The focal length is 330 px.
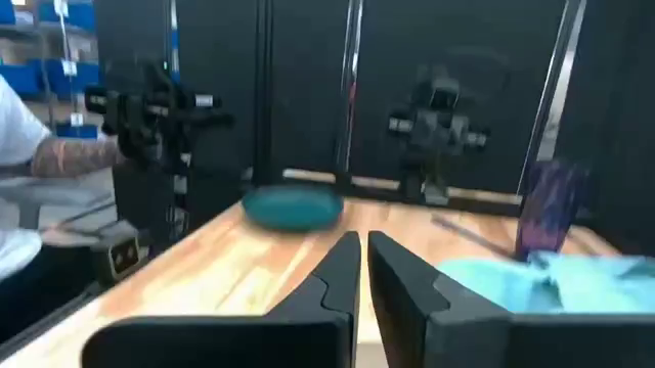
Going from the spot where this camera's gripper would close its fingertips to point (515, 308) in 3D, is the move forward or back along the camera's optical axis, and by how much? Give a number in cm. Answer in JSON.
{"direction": "forward", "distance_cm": 27.7}

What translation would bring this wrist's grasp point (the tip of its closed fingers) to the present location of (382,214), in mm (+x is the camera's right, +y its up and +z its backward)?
(103, -42, -599)

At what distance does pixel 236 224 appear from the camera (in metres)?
0.60

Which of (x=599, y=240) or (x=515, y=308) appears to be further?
(x=599, y=240)

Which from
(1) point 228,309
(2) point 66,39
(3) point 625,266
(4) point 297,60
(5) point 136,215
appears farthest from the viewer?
(2) point 66,39

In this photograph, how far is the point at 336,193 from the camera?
2.619 ft

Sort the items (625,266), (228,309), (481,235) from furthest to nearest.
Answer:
(481,235) > (625,266) > (228,309)

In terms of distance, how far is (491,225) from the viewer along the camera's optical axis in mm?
687

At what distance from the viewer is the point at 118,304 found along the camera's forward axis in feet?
1.21

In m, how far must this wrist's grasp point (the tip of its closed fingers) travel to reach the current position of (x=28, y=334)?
0.39

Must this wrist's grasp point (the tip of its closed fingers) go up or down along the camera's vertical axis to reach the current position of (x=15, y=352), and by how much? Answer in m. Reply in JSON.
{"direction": "down", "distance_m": 0.132}

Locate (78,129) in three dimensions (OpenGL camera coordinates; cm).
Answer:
(-231.9, 52.4, -303.4)

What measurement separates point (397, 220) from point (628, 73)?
0.55 m

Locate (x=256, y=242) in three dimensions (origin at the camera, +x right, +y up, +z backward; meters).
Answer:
(-0.118, -0.092, -0.538)

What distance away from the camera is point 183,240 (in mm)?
529

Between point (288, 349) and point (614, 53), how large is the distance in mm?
909

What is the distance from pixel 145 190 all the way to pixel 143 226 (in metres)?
0.24

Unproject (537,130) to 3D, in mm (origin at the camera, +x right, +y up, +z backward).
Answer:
(480, 128, -757)

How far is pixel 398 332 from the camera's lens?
2.86 inches

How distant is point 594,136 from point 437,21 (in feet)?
1.39

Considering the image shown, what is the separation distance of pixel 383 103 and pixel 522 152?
1.158ft

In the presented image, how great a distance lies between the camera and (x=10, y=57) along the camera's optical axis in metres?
2.82

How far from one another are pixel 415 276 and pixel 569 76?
86.4 centimetres

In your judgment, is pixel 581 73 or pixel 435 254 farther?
pixel 581 73

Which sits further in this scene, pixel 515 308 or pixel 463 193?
pixel 463 193

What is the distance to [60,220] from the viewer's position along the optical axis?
2290 millimetres

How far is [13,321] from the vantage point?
1.189ft
